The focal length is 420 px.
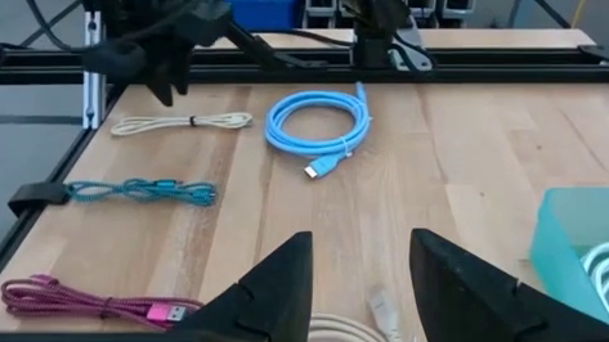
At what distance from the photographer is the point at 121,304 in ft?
1.110

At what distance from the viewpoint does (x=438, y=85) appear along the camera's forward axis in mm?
603

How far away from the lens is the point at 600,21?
2616mm

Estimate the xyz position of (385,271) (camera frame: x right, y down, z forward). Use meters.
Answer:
(0.072, 0.090, 0.366)

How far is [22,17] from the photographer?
2.914m

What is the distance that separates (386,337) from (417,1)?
2.106m

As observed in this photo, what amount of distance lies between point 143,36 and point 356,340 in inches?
13.92

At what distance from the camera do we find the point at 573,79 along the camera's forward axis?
0.591 meters

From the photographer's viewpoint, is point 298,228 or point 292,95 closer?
point 298,228

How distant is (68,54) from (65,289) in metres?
0.445

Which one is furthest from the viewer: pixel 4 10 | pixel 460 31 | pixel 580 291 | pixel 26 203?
pixel 4 10

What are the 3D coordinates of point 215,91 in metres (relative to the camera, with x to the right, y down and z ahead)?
(-0.129, -0.115, 0.612)

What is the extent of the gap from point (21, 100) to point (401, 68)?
2328 millimetres

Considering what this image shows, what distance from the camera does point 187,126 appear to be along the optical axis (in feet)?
1.795

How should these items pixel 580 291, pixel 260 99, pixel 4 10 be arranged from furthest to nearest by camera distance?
pixel 4 10 → pixel 260 99 → pixel 580 291

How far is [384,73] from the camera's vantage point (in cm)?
60.2

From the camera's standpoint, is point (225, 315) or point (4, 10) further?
point (4, 10)

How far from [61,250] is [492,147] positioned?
479 mm

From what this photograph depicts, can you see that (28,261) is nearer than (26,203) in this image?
Yes

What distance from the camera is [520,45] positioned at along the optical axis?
0.679 meters

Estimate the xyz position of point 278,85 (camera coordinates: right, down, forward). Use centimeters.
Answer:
(-3.7, -12.6, 61.8)

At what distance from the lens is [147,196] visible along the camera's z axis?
443 mm

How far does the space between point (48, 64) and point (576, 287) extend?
2.438 ft
